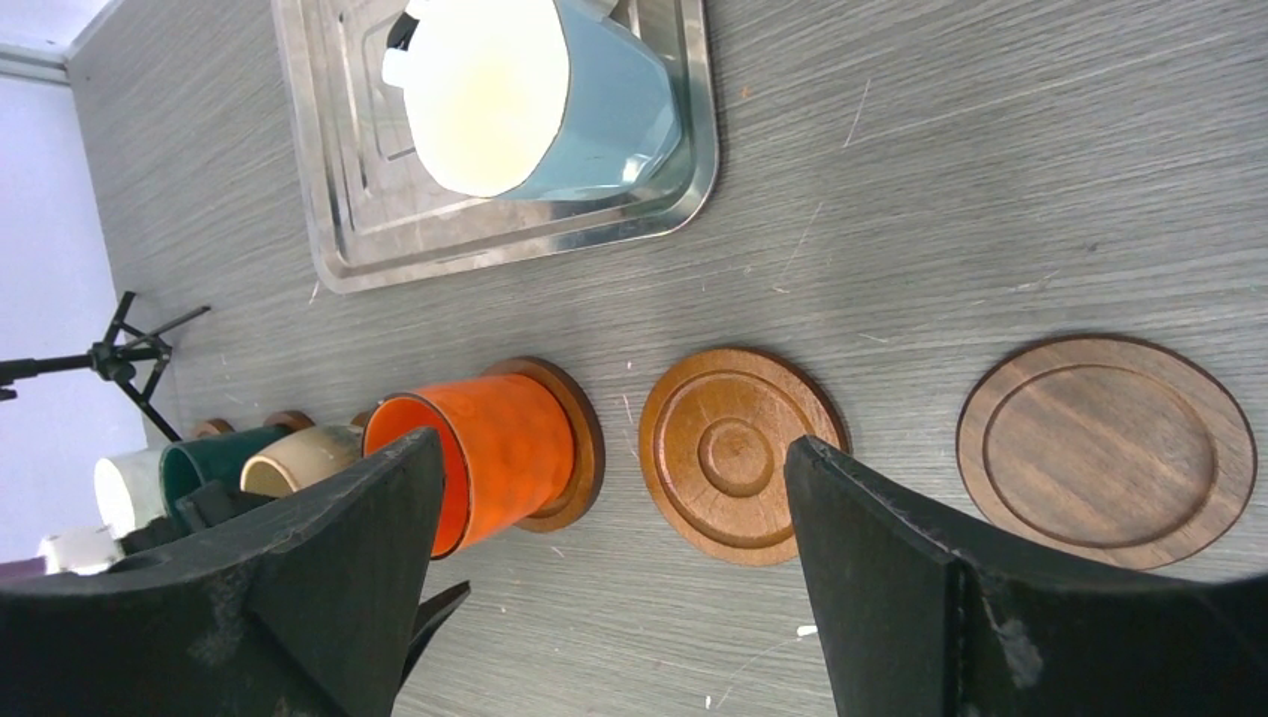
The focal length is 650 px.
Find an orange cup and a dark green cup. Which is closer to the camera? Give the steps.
Orange cup: at (495, 417), depth ≈ 33.2 cm
Dark green cup: at (199, 462), depth ≈ 48.7 cm
Comparison: 33.2 < 48.7
Answer: orange cup
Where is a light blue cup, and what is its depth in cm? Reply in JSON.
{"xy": [618, 138], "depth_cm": 25.8}
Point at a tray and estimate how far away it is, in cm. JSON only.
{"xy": [398, 230], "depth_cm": 45.0}
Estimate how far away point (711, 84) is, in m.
0.301
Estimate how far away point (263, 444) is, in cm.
53.2
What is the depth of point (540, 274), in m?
0.384
